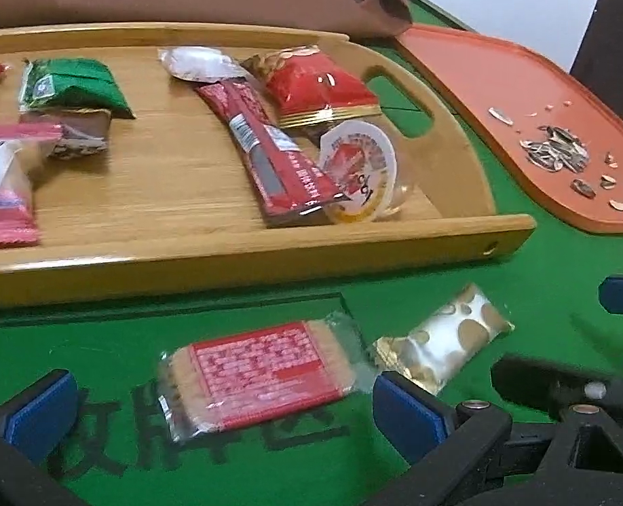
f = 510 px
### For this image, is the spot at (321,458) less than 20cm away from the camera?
yes

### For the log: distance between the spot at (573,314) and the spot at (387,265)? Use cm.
around 11.9cm

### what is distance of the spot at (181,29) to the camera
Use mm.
around 354mm

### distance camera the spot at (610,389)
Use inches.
around 5.1in

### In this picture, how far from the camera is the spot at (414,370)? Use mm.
around 190mm

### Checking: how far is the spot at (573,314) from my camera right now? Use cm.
around 25.6cm

